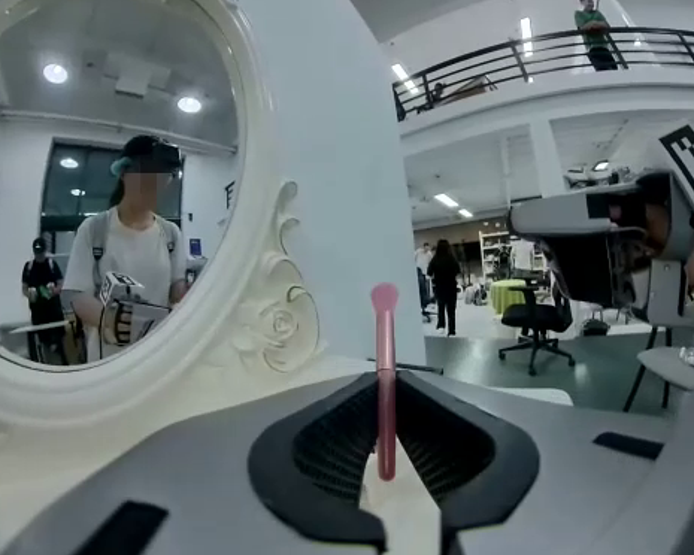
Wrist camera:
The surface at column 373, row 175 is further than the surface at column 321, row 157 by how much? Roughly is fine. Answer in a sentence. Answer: Depth difference is 179 millimetres.
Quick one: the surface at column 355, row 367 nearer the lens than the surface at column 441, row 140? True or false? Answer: true
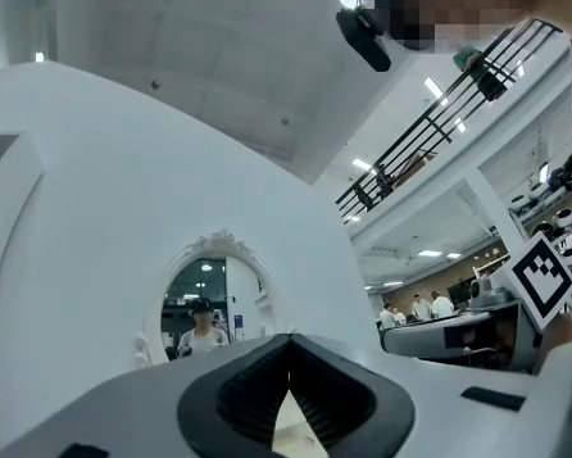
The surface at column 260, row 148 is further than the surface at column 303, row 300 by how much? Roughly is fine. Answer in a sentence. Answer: Depth difference is 3990 millimetres.
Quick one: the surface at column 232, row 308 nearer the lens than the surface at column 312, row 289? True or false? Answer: true
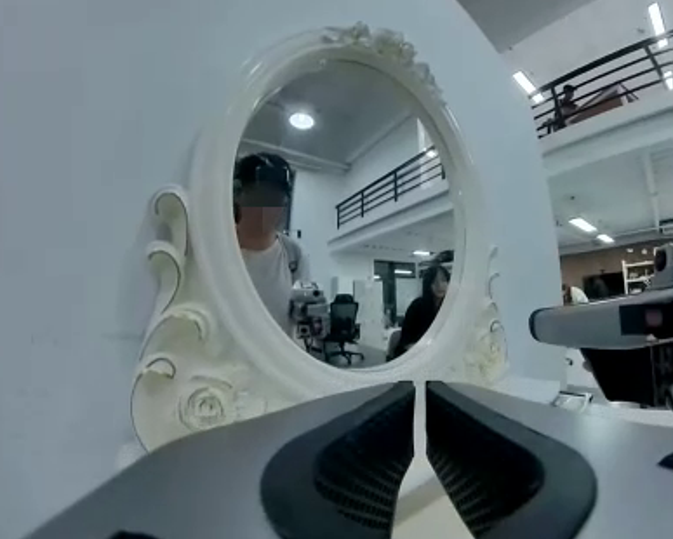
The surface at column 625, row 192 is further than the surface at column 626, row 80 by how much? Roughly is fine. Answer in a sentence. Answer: Depth difference is 794 millimetres.
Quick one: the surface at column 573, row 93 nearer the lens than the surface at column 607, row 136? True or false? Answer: false
